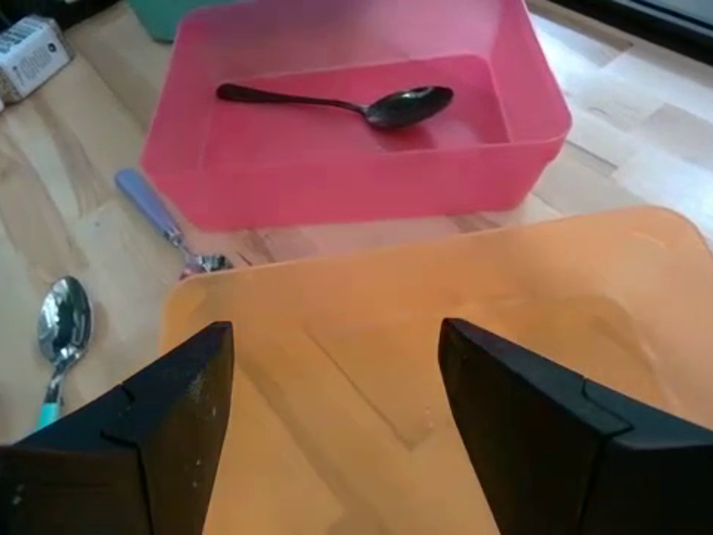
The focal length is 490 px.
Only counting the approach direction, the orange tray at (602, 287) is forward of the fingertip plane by 16.1 cm.
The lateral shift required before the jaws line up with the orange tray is 16.3 cm to the right.
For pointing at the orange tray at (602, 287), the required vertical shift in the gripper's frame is down.
